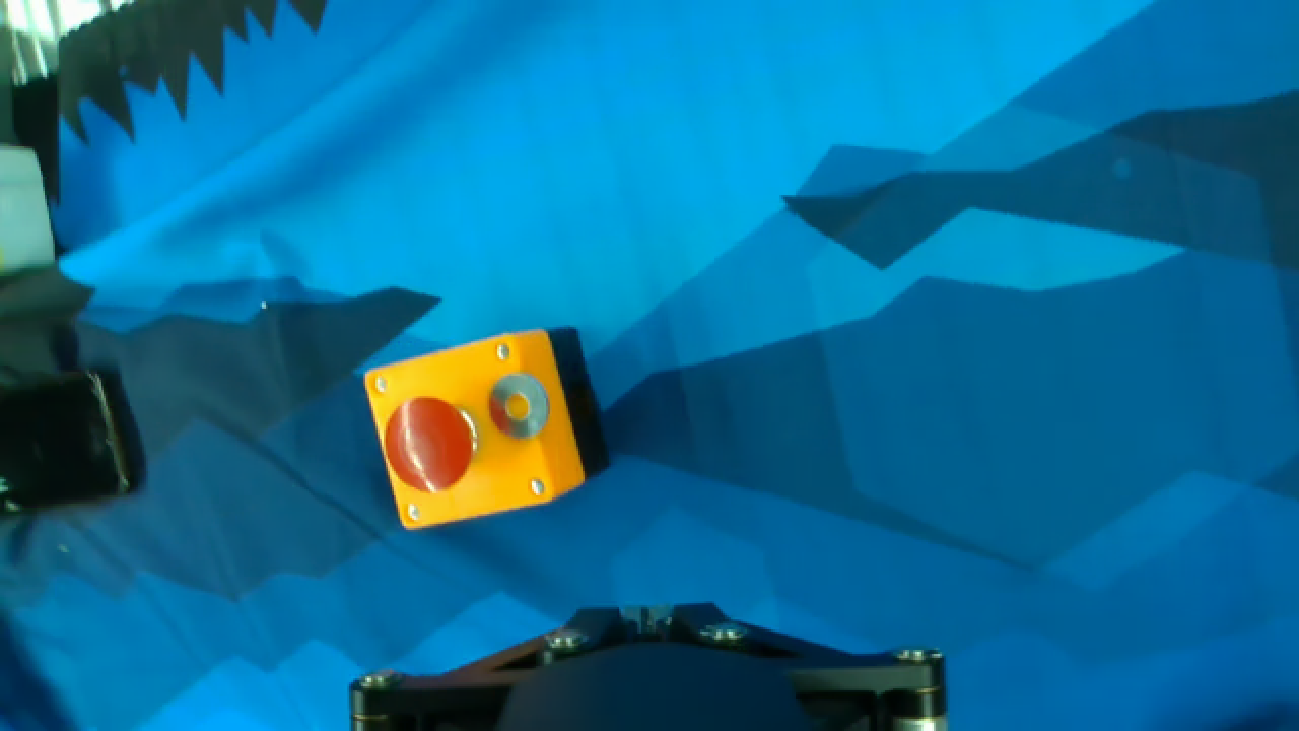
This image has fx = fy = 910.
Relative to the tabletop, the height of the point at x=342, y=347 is 0 cm.
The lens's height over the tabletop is 40 cm.
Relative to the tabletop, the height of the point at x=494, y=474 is 7 cm.
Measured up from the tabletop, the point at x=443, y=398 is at 7 cm.
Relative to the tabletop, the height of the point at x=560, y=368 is 3 cm.
